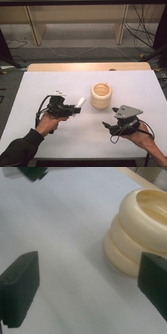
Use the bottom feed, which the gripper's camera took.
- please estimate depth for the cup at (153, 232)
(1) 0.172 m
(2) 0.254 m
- (1) 0.172 m
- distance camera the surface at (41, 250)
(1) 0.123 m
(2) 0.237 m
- (2) 0.237 m
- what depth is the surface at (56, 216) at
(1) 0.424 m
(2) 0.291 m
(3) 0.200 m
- (2) 0.291 m
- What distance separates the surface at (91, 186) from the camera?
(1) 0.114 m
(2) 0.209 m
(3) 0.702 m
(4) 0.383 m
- (4) 0.383 m
